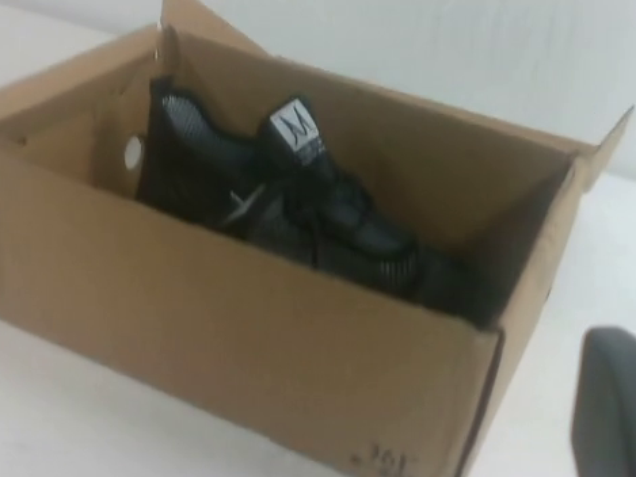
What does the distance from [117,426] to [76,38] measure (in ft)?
1.751

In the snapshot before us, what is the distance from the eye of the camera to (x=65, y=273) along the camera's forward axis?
1.472 feet

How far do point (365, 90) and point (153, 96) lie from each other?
0.460ft

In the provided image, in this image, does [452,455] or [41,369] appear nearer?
[452,455]

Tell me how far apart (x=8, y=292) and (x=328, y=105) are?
0.788 ft

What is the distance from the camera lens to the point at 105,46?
21.39 inches

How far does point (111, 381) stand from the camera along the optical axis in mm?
456

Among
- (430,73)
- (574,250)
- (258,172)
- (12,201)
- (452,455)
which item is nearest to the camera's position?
(452,455)

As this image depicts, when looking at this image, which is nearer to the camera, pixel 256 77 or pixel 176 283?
pixel 176 283

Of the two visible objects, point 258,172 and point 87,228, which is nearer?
point 87,228

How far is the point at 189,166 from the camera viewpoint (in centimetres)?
53.4

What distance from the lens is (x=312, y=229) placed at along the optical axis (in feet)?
1.623

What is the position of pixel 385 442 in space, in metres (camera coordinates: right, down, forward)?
(0.033, 0.098, 0.394)

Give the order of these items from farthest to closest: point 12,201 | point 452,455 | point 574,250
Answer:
point 574,250
point 12,201
point 452,455

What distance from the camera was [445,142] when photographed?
1.782 feet

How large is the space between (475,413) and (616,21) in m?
0.464

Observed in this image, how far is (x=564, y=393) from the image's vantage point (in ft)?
1.619

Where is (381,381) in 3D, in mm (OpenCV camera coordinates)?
(29, 66, 375)

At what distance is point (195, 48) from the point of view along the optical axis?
584 millimetres

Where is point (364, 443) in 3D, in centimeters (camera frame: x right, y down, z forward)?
(2.3, 10.1, 40.2)

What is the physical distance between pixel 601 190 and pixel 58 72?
0.467m

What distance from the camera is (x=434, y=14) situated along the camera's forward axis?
759mm

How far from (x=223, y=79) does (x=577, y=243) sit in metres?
0.301
